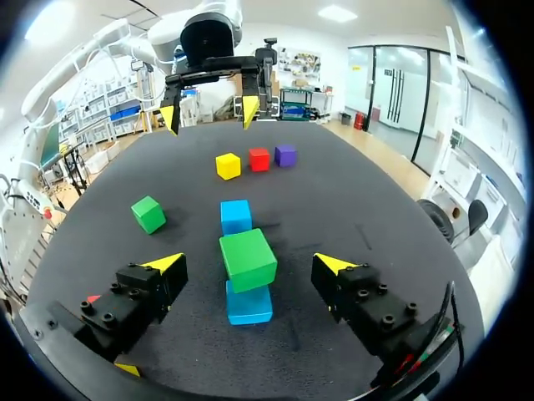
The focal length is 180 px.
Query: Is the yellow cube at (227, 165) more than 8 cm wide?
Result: no
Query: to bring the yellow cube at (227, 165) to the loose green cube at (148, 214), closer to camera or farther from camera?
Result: closer
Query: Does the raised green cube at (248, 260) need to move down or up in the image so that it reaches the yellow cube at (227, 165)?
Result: up
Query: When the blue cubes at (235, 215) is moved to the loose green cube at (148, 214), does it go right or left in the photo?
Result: left
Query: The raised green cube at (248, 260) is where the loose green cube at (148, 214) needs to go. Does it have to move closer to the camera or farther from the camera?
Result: closer
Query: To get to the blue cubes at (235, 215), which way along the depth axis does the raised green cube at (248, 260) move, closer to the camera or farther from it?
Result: farther
